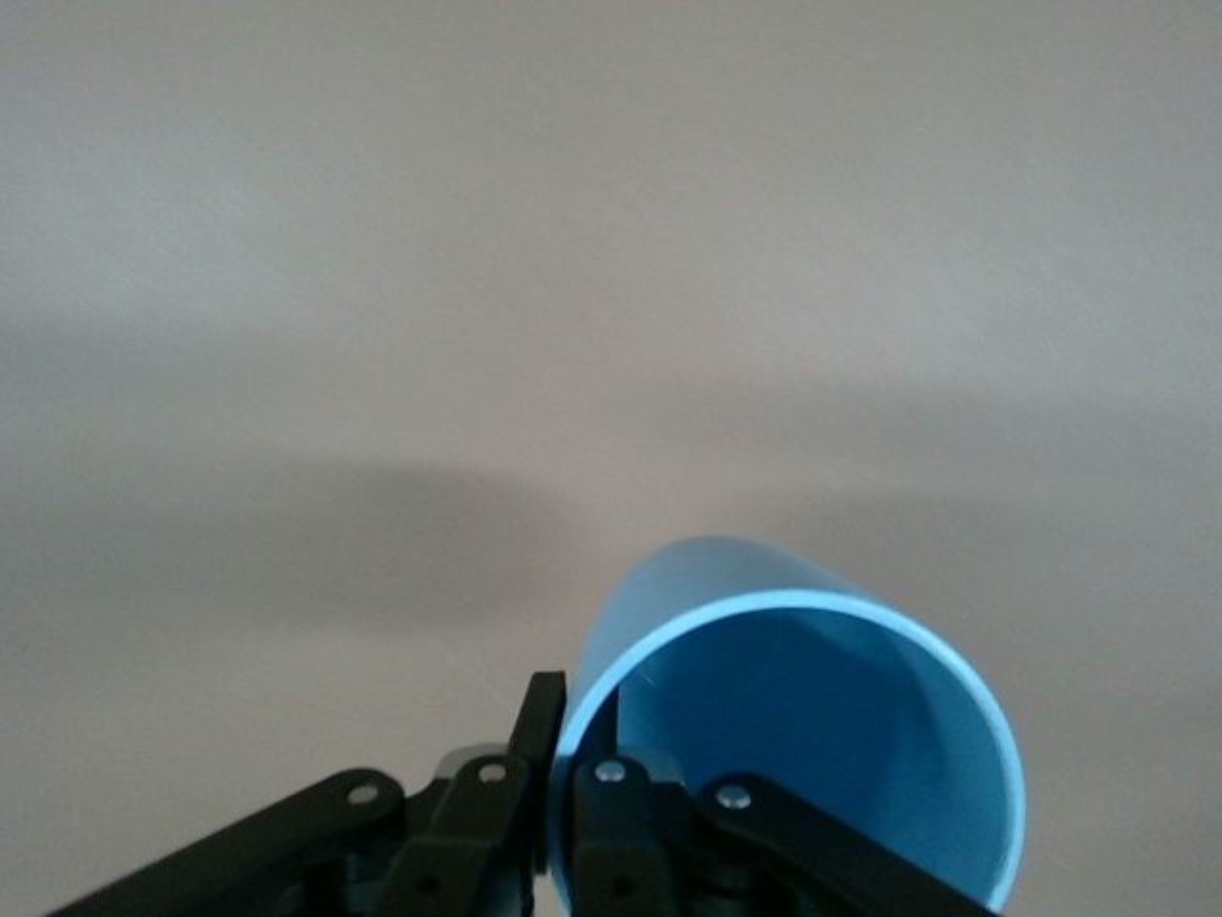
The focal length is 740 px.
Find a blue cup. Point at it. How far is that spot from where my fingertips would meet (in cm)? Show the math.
Where the fingertips would meet: at (570, 746), depth ~ 16.4 cm
Blue cup: at (749, 660), depth ~ 23.8 cm
Ahead = object depth - fingertip depth = 23.8 - 16.4 = 7.4 cm
Right of the fingertips ~ 5.3 cm
Down from the fingertips ~ 0.0 cm
Straight-line distance = sqrt(ahead**2 + right**2 + down**2) = sqrt(7.4**2 + 5.3**2 + 0.0**2) = 9.1 cm
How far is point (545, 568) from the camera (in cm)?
32.8
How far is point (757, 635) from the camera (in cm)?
24.1
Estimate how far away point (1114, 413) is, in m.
0.341
